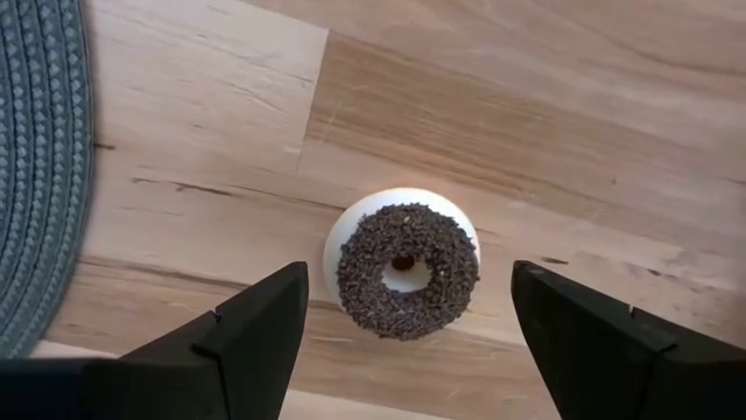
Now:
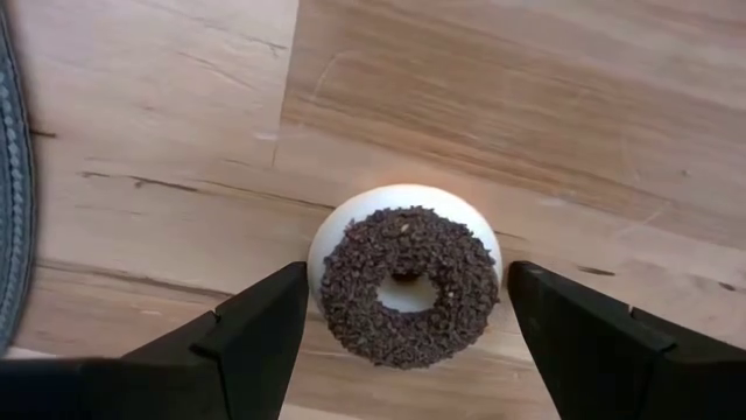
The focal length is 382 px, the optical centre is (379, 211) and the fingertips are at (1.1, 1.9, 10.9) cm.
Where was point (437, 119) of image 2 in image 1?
[429, 138]
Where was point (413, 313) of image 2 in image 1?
[410, 292]
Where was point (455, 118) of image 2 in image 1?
[442, 137]
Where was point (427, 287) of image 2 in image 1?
[422, 269]
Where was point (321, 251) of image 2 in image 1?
[337, 240]
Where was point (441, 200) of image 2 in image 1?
[433, 199]
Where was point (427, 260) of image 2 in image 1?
[424, 244]
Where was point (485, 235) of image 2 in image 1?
[467, 226]
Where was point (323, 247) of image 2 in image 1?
[339, 237]
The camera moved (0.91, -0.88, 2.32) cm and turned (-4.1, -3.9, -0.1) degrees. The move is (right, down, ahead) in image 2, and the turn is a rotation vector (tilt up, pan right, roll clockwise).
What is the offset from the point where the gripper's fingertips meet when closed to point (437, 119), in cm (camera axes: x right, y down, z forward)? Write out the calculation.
In image 1: (429, 138)
Lens distortion: small
With the camera's turn undone = (429, 138) rotated by (4.1, 3.9, 0.1) degrees = (457, 108)
Parallax in x = 457 - 437 = 20 px
Pixels from centre = 457 - 379 = 78 px
Depth = (focal length * move right - pixels from centre * move ahead) / parallax = (382 * 0.91 - 78 * 2.32) / 20 = (347.62 - 180.96) / 20 = 166.66 / 20 = 8.3 cm
Right of the camera = (x - centre x) * depth / focal length = (437 - 379) * 8.3 / 382 = 1.3 cm
Down from the camera = (y - centre y) * depth / focal length = (119 - 211) * 8.3 / 382 = -2.0 cm
Offset = (right, down, depth) - fingertips = (1.3, -2.0, 8.3) - (1.1, 1.9, 10.9) = (0.2, -3.9, -2.6) cm
Between the fingers? no
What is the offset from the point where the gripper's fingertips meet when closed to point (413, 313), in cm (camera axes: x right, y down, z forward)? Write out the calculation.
In image 1: (410, 292)
Lens distortion: small
With the camera's turn undone = (410, 292) rotated by (4.1, 3.9, 0.1) degrees = (436, 264)
Parallax in y = 264 - 313 = -49 px
Pixels from centre = 264 - 211 = 53 px
Depth = (focal length * move down - pixels from centre * move ahead) / parallax = (382 * (-0.88) - 53 * 2.32) / (-49) = (-336.16 - 122.96) / (-49) = -459.12 / (-49) = 9.4 cm
Right of the camera = (x - centre x) * depth / focal length = (413 - 379) * 9.4 / 382 = 0.8 cm
Down from the camera = (y - centre y) * depth / focal length = (313 - 211) * 9.4 / 382 = 2.5 cm
Offset = (right, down, depth) - fingertips = (0.8, 2.5, 9.4) - (1.1, 1.9, 10.9) = (-0.3, 0.6, -1.5) cm
Between the fingers? yes
